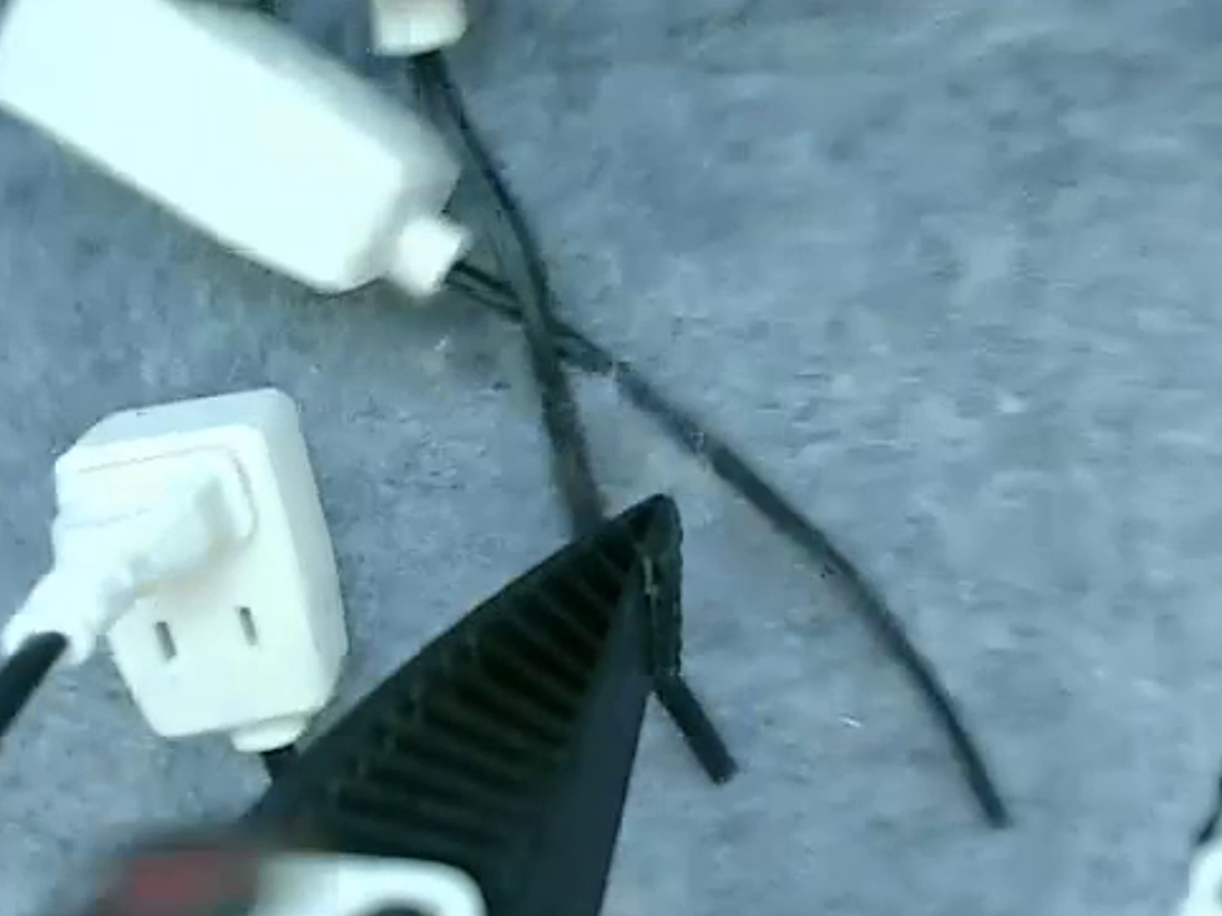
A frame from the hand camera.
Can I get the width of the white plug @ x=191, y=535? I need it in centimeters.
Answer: approx. 4.2 centimetres
